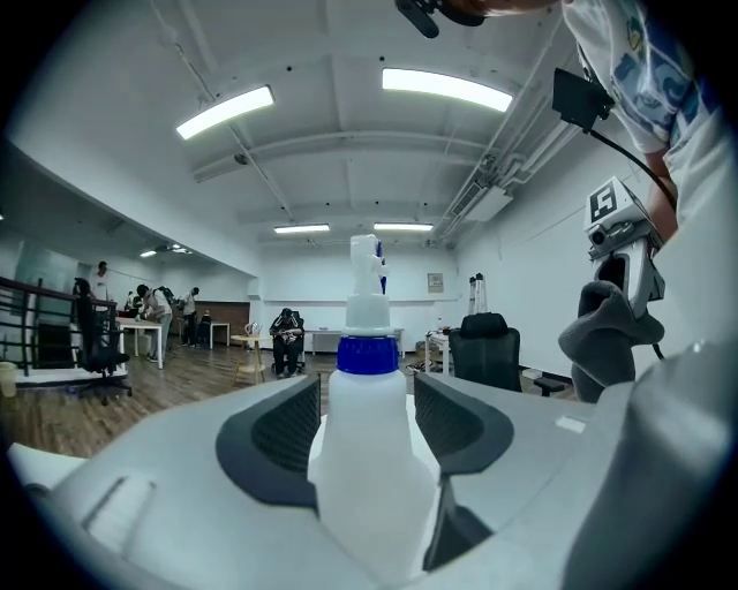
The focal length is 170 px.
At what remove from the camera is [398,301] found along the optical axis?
445.8cm

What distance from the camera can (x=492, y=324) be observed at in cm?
105.6

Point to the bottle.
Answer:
[371, 462]

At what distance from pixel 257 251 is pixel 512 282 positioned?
19.683ft

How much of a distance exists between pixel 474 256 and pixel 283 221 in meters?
4.53

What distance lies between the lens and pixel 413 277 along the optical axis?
4.54m

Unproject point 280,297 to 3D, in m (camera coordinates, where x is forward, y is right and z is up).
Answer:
(4.418, -2.356, -0.159)

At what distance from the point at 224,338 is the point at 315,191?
4940 millimetres

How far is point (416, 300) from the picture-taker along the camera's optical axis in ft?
14.59

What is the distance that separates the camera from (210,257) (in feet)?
9.04

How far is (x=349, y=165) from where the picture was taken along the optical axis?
242.7cm

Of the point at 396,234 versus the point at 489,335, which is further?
the point at 396,234

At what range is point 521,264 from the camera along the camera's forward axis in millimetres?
2325

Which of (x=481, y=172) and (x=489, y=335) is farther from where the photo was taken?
(x=481, y=172)

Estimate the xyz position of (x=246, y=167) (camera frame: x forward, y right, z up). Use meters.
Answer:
(2.142, -1.997, 2.048)

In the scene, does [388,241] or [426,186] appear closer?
[426,186]

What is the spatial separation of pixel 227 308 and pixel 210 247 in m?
2.45

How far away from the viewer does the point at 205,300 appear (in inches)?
169.85
